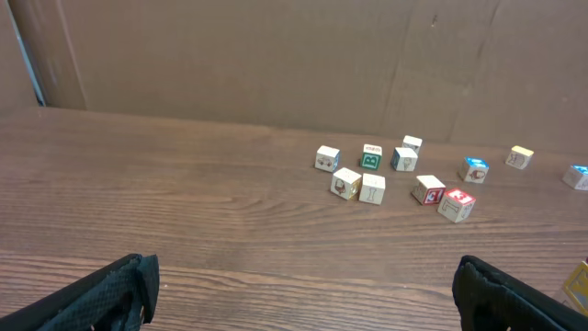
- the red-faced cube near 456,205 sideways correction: 211 millimeters right
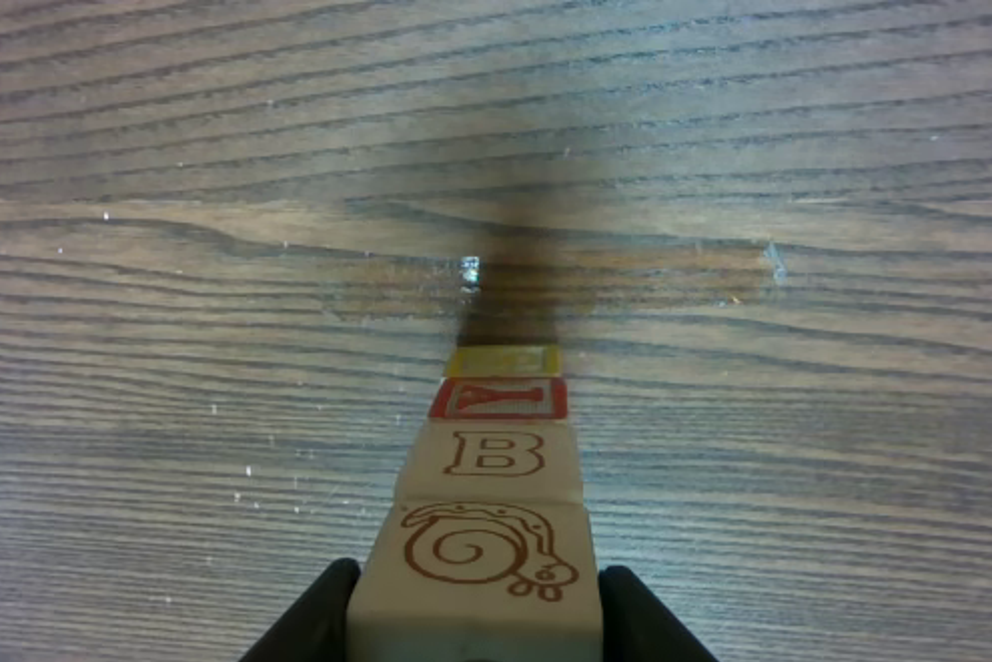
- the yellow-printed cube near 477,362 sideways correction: 6 millimeters left
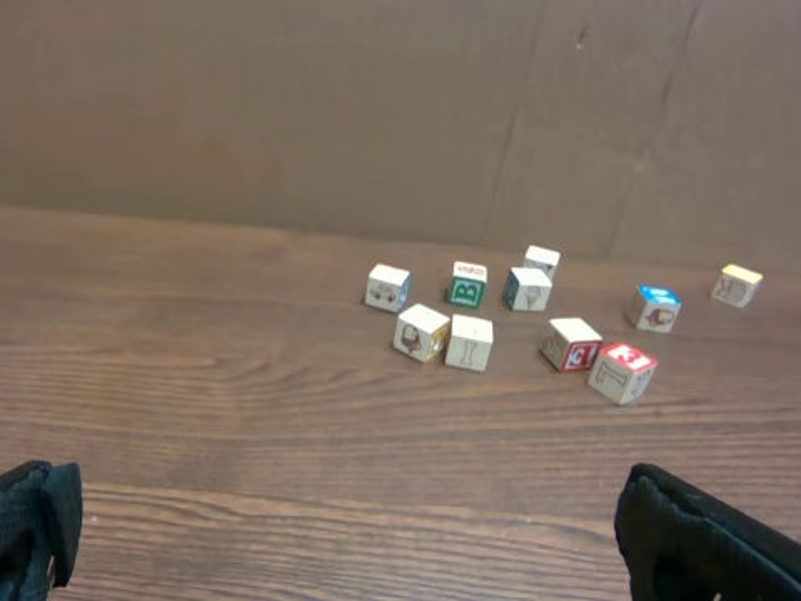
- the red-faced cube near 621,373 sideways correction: 211 millimeters right
